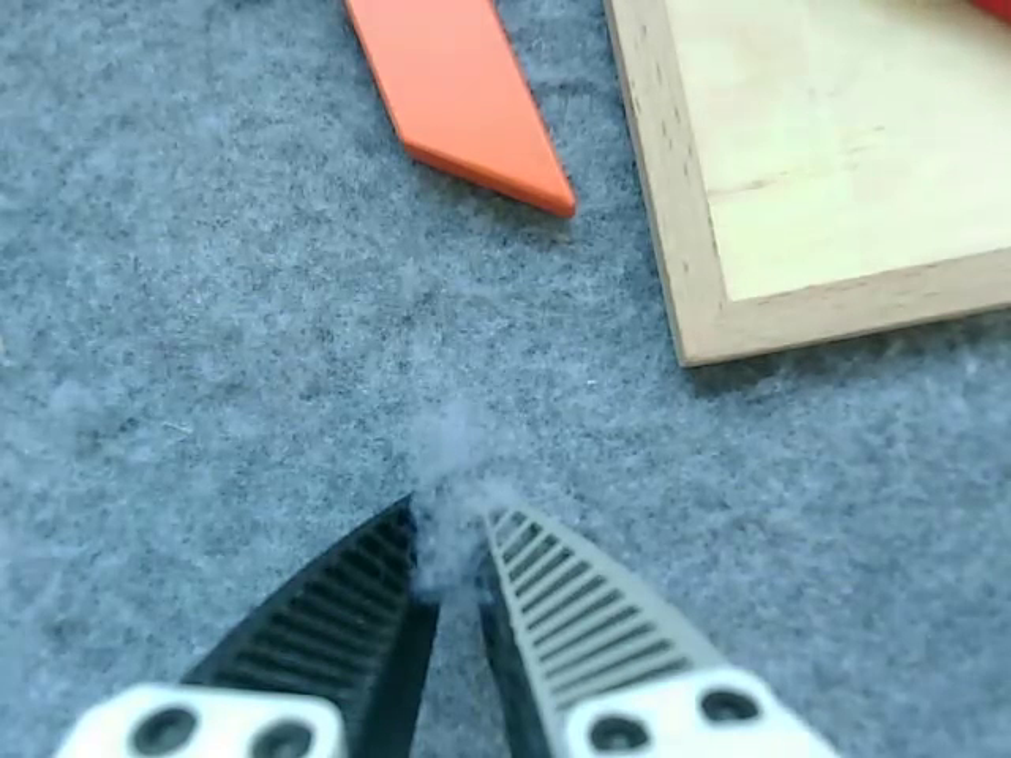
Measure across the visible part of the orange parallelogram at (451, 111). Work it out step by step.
Physical size ≈ 2.5 cm
Endpoints: (397, 134), (525, 80)
Size in the image = √((525 - 397)² + (134 - 80)²) = 139 px
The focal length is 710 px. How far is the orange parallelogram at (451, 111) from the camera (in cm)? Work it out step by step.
Distance from the camera = focal length × physical size / size in the image = 710 × 2.5 / 139 = 12.8 cm
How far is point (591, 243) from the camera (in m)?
0.13
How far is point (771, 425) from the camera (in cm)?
12.6
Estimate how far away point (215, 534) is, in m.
0.14
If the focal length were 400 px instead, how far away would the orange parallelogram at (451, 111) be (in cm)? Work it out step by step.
Distance from the camera = focal length × physical size / size in the image = 400 × 2.5 / 139 = 7.2 cm
